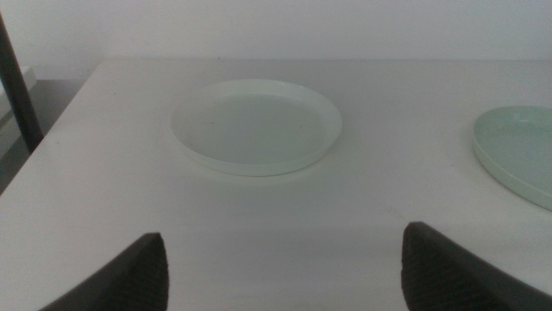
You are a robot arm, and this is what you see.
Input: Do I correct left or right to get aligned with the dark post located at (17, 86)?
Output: left
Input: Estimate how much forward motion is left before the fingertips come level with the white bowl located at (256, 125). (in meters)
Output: 0.322 meters
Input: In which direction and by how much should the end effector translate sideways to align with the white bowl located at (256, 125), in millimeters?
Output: left: 25 millimeters
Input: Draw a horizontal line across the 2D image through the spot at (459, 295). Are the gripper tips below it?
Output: no
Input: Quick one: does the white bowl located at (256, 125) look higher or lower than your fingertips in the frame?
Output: higher
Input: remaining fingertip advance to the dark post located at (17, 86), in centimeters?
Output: 27.1 centimeters
